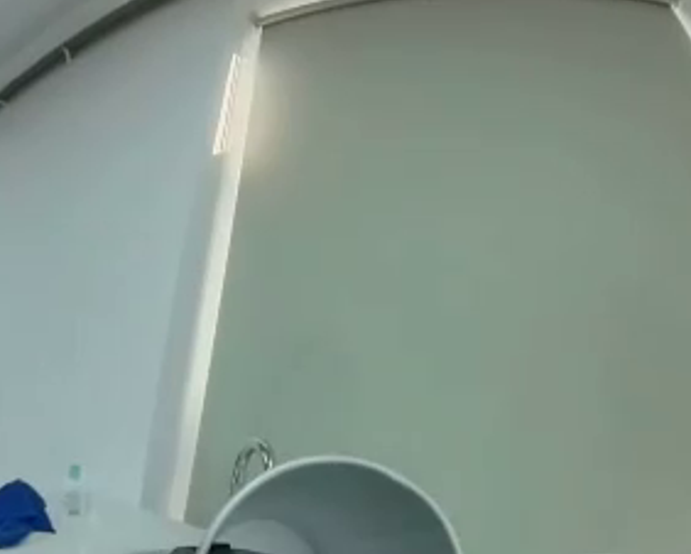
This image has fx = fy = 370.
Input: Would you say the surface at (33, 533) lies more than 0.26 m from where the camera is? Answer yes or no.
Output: yes
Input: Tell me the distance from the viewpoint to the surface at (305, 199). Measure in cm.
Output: It's about 104.7 cm away.
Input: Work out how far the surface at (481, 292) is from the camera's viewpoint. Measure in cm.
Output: Looks like 87.5 cm.
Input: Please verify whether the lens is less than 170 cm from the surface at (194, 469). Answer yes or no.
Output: yes
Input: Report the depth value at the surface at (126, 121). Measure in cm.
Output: Estimated at 113.6 cm.
